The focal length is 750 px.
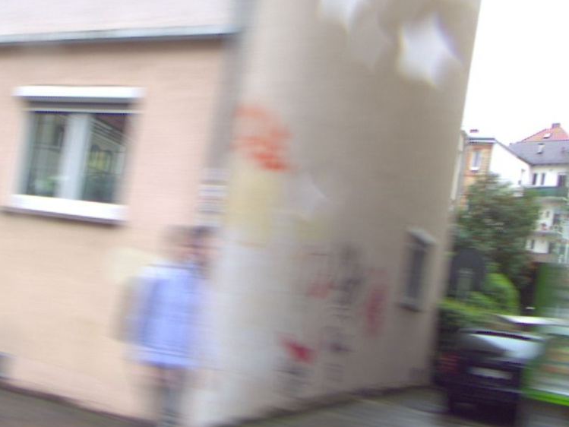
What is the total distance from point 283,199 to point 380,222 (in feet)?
12.3

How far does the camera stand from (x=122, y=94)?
779 cm

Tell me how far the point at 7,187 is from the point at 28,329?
1.63 meters

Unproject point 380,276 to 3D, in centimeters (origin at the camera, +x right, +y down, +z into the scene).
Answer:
(145, 95, 1200)

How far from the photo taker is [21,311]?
7.87m

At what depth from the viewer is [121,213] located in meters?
7.57

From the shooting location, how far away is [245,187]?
7472 millimetres

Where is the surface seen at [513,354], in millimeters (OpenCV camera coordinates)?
(3466, 2107, 12061)

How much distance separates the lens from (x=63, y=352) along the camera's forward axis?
757cm

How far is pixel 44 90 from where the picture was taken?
8184mm

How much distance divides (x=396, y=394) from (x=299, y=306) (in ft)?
16.7

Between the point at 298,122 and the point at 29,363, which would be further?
the point at 298,122

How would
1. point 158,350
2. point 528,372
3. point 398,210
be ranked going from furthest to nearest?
1. point 398,210
2. point 528,372
3. point 158,350

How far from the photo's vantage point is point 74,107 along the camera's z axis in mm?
8170

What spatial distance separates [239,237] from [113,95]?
1.99 m

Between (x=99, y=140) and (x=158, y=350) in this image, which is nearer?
(x=158, y=350)

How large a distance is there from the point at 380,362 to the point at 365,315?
4.61 ft

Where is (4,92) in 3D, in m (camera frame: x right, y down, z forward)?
(-3.24, -1.37, 8.48)

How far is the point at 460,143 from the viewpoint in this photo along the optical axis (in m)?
16.2

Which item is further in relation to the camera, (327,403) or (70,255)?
(327,403)

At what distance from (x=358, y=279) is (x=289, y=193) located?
3.02 metres

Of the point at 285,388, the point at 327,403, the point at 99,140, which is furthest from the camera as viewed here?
the point at 327,403

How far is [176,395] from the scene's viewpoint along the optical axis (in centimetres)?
497
